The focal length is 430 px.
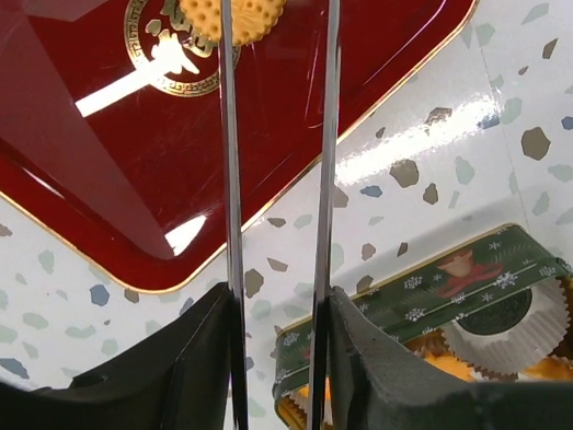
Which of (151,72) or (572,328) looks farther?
(572,328)

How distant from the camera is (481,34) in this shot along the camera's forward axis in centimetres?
20.2

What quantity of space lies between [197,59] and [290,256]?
118 mm

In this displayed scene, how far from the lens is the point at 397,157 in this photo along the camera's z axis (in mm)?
228

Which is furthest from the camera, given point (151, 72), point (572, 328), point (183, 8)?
point (572, 328)

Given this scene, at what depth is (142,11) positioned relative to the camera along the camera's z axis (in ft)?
0.66

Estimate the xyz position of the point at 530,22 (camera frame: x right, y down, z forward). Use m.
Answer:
(0.117, -0.093, 0.200)

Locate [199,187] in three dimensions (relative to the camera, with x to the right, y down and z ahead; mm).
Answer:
(-47, -15, 234)

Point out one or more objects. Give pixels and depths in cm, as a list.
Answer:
- tin (427, 294): 22.6 cm
- red tray (78, 173): 23.3 cm

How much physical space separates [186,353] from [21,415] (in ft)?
0.15

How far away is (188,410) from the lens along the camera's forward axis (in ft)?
0.28

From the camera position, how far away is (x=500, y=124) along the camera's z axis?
21.9cm

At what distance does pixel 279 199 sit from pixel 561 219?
0.16 m

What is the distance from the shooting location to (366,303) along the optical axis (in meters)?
0.25

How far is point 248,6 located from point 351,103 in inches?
2.56

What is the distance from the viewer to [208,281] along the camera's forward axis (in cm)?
26.0

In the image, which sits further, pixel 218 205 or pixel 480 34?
pixel 218 205

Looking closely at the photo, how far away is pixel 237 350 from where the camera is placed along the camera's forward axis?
13.2 cm
